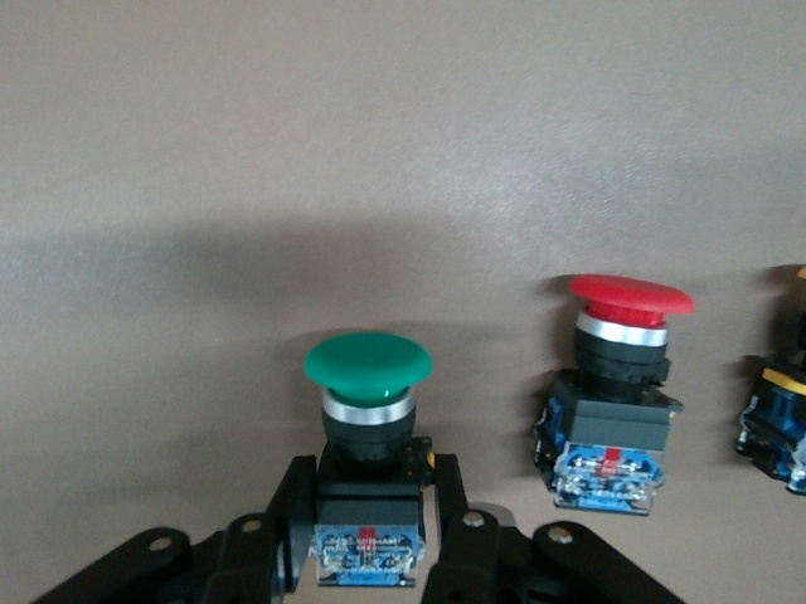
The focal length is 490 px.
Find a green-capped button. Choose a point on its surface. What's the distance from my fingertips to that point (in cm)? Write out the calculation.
Where the fingertips would meet: pixel (373, 481), depth ~ 16.4 cm
Green-capped button: pixel (368, 368), depth ~ 13.8 cm
Forward = object depth - fingertip depth = 13.8 - 16.4 = -2.6 cm
Right of the fingertips ~ 0.0 cm
Down from the fingertips ~ -4.2 cm
Total distance = sqrt(forward**2 + right**2 + down**2) = sqrt((-2.6)**2 + 0.0**2 + (-4.2)**2) = 4.9 cm
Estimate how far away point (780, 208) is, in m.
0.173
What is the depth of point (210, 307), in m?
0.177
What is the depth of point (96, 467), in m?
0.186
